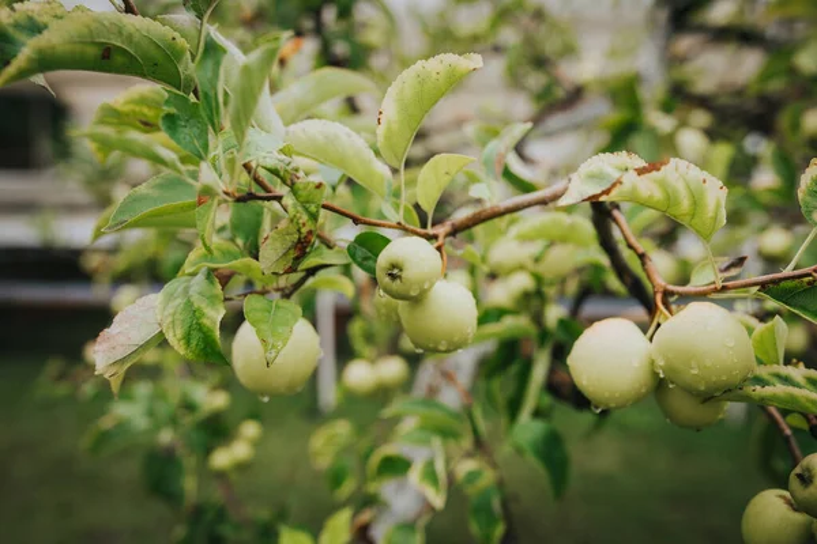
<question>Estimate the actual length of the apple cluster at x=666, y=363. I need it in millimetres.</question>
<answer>93mm</answer>
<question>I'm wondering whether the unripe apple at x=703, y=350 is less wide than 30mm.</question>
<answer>no</answer>
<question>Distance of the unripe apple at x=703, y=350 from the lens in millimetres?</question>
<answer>397mm</answer>
